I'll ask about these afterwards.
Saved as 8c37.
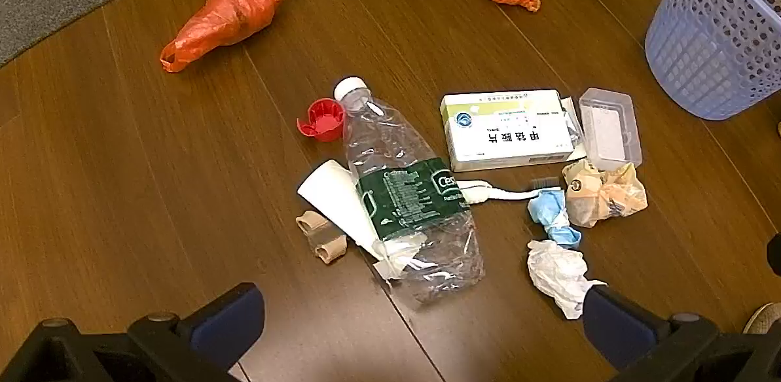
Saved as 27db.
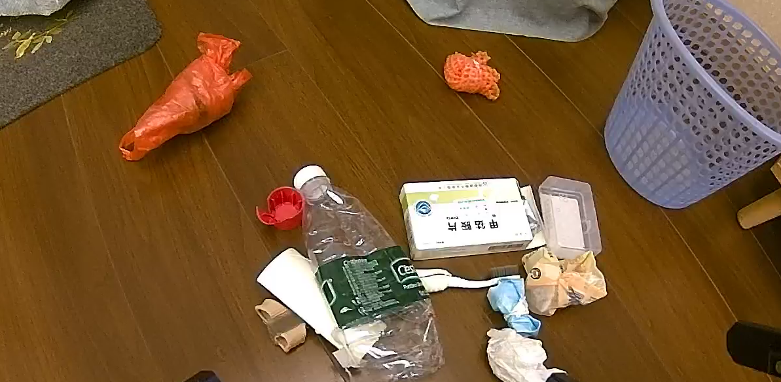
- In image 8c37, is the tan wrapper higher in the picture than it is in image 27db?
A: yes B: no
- A
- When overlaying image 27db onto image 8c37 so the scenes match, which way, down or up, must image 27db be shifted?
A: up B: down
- A
